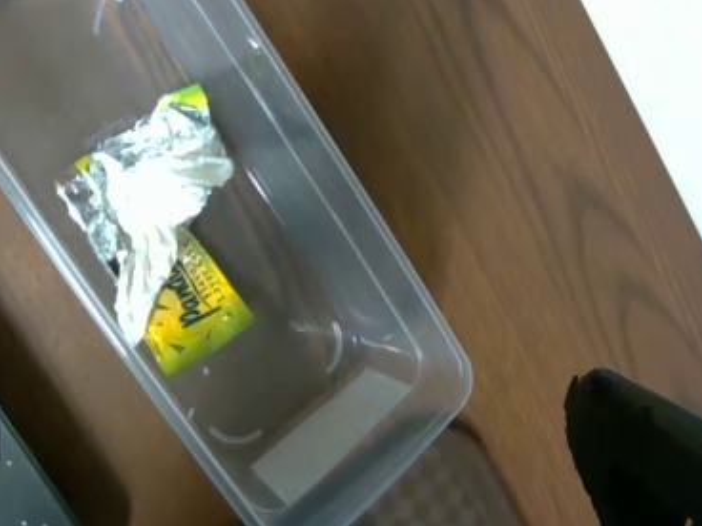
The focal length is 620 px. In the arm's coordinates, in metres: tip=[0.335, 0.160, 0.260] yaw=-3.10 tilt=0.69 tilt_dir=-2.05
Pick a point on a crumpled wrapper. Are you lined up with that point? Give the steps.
Crumpled wrapper: at (163, 233)
Going straight down, the gripper lands at: (94, 310)
Gap right in the image ≈ 0.031 m
Gap up in the image ≈ 0.039 m
Image right, in the arm's axes = (cos(yaw), sin(yaw)) = (cos(-3.10), sin(-3.10)) = (-0.999, -0.042)
Image up, in the arm's axes = (-sin(yaw), cos(yaw)) = (0.042, -0.999)
Move = gap right × image right + gap up × image up = 0.031 × (-0.999, -0.042) + 0.039 × (0.042, -0.999) = (-0.029, -0.040) m
Goal = tip + move = (0.335, 0.160) + (-0.029, -0.040) = (0.306, 0.120) m
Length of the move = √((-0.029)² + (-0.040)²) = 0.049 m
Lined up (within 0.02 m)? 0.049 ≥ 0.02, so no
